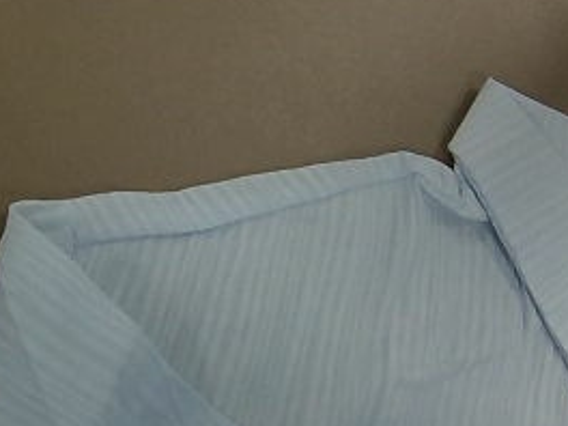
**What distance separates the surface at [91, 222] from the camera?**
Roughly 322 mm.

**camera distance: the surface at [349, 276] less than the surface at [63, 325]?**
No.

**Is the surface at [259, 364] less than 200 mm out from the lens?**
No.

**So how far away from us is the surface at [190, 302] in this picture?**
Roughly 335 mm.

